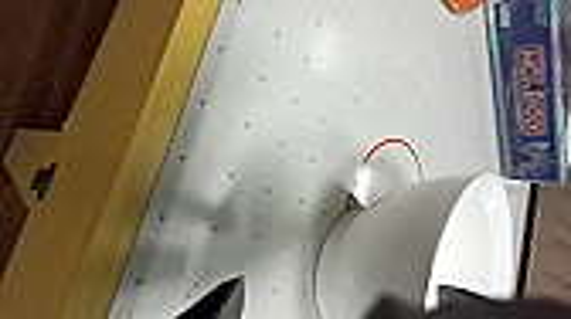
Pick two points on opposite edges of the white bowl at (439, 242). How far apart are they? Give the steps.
Real size ≈ 12.2 cm
Edge pixels: (321, 258), (510, 233)
Apparent size = √((510 - 321)² + (258 - 233)²) = 191 px
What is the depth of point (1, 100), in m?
0.664
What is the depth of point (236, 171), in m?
0.146
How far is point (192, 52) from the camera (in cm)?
10.9
